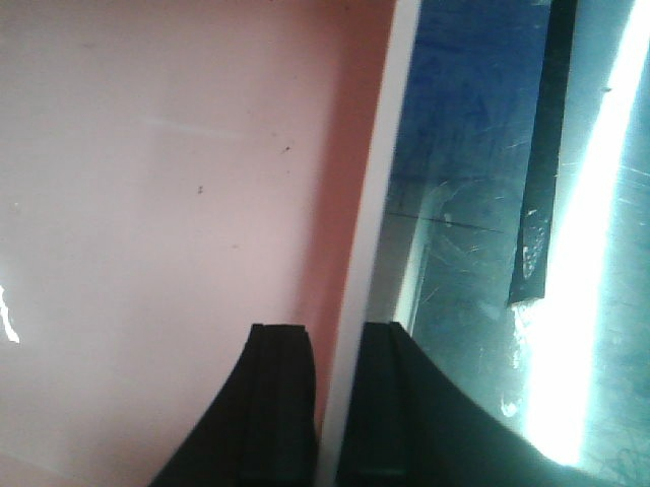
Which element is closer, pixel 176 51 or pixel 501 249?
pixel 176 51

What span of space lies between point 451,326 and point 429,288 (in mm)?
23

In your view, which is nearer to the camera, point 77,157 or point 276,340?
point 276,340

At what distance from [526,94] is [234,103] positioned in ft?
0.670

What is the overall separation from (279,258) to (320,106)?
0.061 m

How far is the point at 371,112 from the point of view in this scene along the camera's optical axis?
0.629 ft

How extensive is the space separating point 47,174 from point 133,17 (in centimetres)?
7.3

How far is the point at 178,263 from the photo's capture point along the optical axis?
0.647 feet

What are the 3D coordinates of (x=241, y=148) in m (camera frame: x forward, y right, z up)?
(0.197, -0.032, 0.030)

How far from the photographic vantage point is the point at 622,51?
31.8 cm

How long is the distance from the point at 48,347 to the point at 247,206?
99mm

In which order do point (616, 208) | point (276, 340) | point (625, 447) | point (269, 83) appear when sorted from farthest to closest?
1. point (616, 208)
2. point (625, 447)
3. point (269, 83)
4. point (276, 340)

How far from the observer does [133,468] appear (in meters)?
0.187

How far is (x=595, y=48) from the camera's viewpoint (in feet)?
1.056

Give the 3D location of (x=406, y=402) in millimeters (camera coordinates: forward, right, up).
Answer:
(81, 14, -28)

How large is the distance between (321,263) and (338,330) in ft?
0.300

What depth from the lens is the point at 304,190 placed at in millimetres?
193

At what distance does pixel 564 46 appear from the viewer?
32.6 centimetres

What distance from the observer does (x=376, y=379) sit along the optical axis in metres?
0.088

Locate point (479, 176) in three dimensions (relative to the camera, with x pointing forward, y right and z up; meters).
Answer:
(0.301, 0.094, 0.030)

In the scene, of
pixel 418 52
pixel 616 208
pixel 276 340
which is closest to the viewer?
pixel 276 340

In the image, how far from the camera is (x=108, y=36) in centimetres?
20.9

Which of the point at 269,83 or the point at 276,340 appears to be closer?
the point at 276,340
